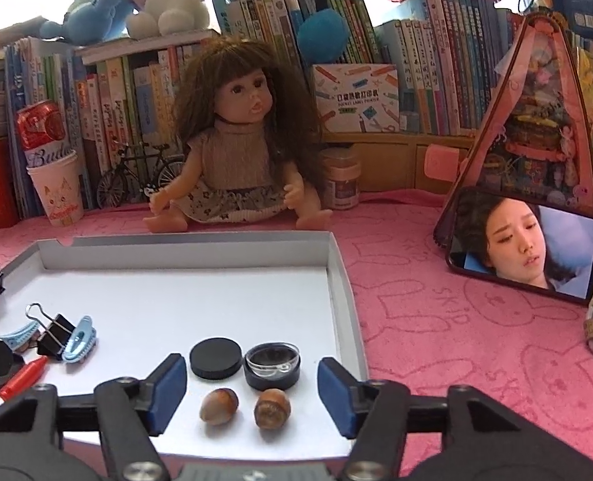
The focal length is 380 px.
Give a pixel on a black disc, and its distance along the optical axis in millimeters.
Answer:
(215, 358), 225 millimeters

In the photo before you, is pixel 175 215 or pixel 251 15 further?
pixel 251 15

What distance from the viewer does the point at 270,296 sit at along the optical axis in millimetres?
301

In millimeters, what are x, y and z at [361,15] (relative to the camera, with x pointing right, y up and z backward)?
(106, 345, -509)

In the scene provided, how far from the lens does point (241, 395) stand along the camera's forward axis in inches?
8.08

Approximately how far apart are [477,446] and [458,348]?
202mm

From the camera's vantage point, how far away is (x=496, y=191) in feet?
1.06

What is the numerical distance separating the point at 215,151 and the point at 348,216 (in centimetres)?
18.0

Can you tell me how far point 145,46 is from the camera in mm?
481

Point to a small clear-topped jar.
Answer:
(272, 365)

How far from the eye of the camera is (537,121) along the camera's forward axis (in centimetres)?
30.3

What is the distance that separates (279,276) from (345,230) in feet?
0.43

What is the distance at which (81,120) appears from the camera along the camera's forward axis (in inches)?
20.17

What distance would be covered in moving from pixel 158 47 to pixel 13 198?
0.35 metres

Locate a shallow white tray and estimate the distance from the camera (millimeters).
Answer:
(342, 273), 276 millimeters

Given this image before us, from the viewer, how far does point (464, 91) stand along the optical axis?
52.2 centimetres

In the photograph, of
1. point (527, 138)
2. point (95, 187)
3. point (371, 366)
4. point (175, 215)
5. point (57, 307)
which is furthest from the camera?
point (95, 187)

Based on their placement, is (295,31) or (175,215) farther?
(295,31)

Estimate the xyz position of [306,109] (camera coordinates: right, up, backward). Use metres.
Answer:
(0.015, 0.162, -0.455)

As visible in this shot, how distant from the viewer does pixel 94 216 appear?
0.51 metres
